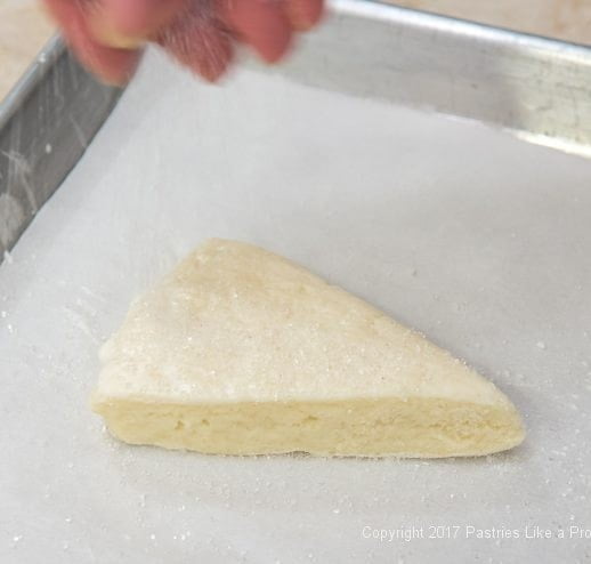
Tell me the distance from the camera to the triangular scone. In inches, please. 16.3 inches.
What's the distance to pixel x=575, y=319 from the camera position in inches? 17.4 inches.
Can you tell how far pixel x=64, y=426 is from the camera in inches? 16.8 inches.
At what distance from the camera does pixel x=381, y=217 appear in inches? 18.6 inches.
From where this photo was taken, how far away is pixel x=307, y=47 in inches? 20.1 inches.
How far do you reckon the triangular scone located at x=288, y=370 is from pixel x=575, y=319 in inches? 3.2 inches.
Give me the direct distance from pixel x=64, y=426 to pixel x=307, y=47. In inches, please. 5.9 inches.
